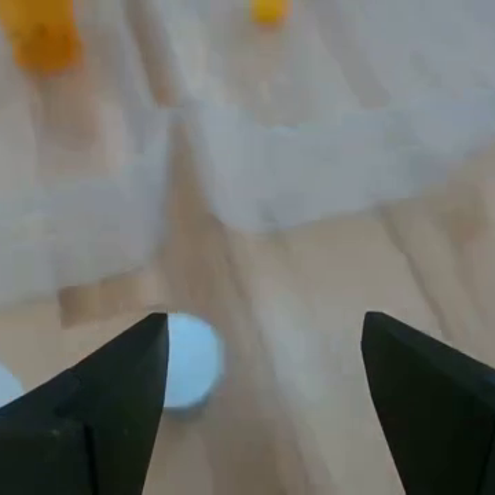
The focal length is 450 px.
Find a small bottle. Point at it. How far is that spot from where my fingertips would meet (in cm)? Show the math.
Where the fingertips would meet: at (255, 325), depth ≈ 10.9 cm
Small bottle: at (37, 21), depth ≈ 22.1 cm
Forward = object depth - fingertip depth = 22.1 - 10.9 = 11.2 cm
Right of the fingertips ≈ -9.8 cm
Down from the fingertips ≈ -13.3 cm
Distance = √(forward² + right² + down²) = √(11.2² + (-9.8)² + (-13.3)²) = 20.0 cm
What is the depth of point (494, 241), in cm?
21.4
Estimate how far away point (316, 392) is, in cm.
17.9
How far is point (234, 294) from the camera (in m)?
0.197
